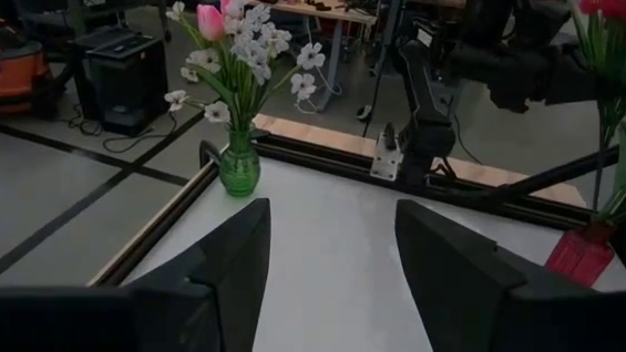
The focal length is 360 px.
Operator: Measure how far the pink tulip at <209, 19> is from the gripper's fingertips.
Robot: Approx. 16.2 inches.
